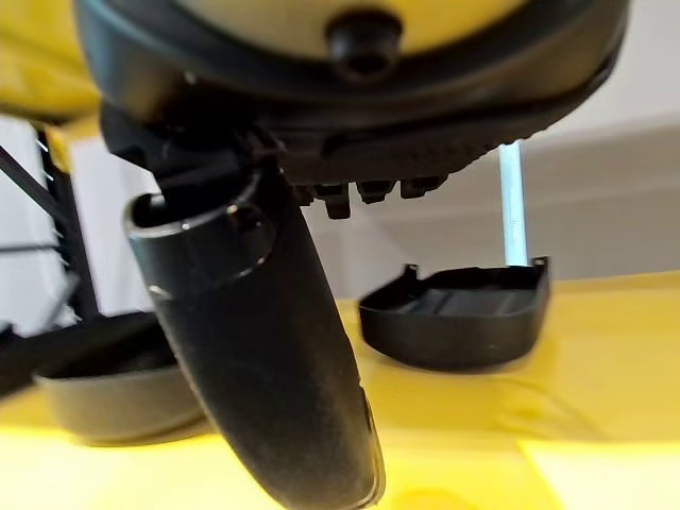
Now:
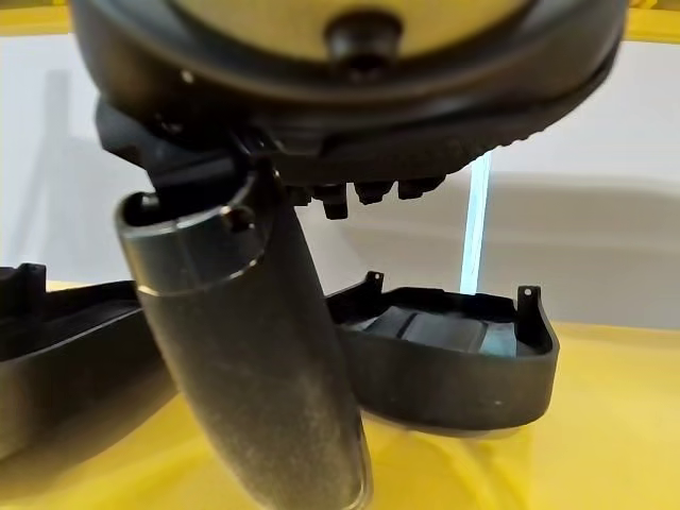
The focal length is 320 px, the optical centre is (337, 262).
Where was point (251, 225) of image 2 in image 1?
on the gripper
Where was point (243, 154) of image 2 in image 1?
on the gripper
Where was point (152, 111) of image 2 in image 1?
on the gripper
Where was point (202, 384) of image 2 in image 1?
on the gripper
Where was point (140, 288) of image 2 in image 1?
on the gripper
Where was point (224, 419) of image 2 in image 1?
on the gripper
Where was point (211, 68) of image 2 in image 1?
on the gripper
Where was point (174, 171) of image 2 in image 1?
on the gripper
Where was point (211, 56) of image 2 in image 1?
on the gripper
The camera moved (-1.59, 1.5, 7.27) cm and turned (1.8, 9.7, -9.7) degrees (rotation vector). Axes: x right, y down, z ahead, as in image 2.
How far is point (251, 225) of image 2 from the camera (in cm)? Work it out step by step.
Match in image 1: it moves with the camera, so can't triangulate
Depth by eye ≈ 5.5 cm
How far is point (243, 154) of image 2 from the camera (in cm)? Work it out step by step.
Match in image 1: it moves with the camera, so can't triangulate
Depth by eye ≈ 5.7 cm
